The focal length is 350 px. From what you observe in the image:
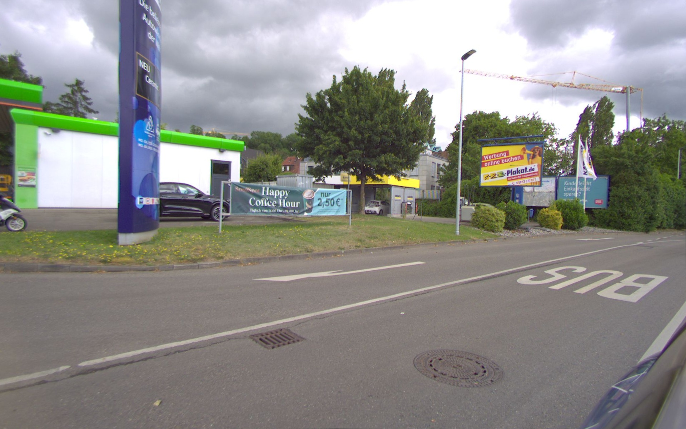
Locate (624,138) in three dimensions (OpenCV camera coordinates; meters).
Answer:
(27.76, -6.73, 34.45)

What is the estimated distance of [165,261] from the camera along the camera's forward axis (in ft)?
25.5

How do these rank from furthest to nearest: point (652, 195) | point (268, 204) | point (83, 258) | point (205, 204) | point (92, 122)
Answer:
1. point (652, 195)
2. point (92, 122)
3. point (205, 204)
4. point (268, 204)
5. point (83, 258)

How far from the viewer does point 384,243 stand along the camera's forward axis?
1216 centimetres

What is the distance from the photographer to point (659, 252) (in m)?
13.8

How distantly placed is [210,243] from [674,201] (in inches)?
1615

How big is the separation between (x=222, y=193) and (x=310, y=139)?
887 centimetres

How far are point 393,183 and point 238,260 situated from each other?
961 inches

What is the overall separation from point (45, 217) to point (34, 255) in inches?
371

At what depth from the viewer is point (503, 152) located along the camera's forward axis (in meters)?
23.1

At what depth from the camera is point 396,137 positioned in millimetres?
18222

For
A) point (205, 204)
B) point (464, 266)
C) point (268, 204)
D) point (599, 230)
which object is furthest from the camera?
point (599, 230)

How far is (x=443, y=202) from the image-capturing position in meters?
39.5

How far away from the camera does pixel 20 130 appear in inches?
605

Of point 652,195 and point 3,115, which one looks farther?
point 652,195

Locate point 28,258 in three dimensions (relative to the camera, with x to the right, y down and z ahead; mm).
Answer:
(-5968, 890, 6820)

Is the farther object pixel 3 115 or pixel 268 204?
pixel 3 115

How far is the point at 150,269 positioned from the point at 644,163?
36.9m

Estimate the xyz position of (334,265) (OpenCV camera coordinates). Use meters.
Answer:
(-0.10, 1.30, 8.64)

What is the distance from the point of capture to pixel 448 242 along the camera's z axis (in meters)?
14.2

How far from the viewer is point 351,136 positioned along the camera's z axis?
17502 mm

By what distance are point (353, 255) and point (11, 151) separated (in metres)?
16.3

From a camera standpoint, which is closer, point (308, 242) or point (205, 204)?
point (308, 242)
